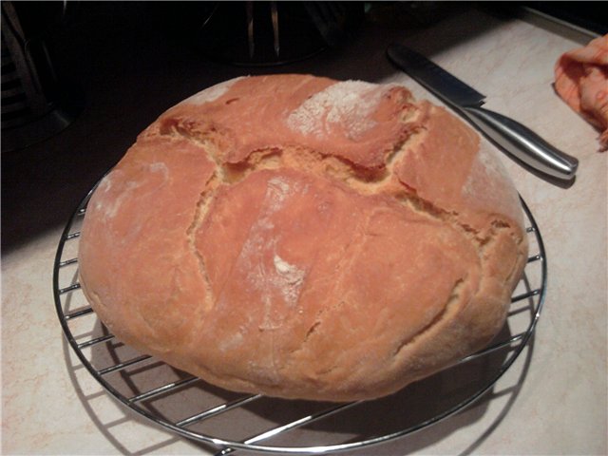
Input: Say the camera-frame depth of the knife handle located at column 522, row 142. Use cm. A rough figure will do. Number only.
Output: 70
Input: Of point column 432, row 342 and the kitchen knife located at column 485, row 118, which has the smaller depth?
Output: point column 432, row 342
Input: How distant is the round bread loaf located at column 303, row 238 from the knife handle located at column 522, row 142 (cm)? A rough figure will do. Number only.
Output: 26
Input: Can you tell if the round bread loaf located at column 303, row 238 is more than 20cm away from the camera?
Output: yes
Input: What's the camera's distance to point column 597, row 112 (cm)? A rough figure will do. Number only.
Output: 72
